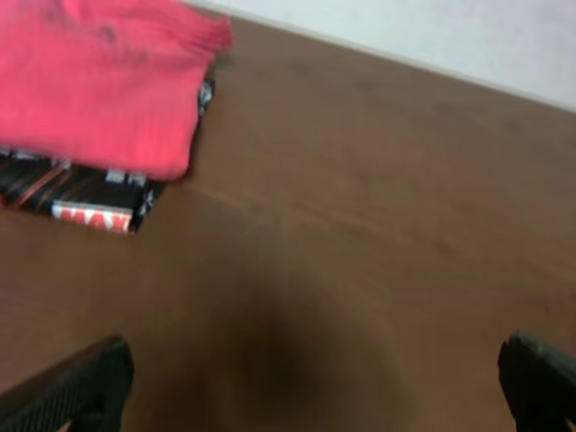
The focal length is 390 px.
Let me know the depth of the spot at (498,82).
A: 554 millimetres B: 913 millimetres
A
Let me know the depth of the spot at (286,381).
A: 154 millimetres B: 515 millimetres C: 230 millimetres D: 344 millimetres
C
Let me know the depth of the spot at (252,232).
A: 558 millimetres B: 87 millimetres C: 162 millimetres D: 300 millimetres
D
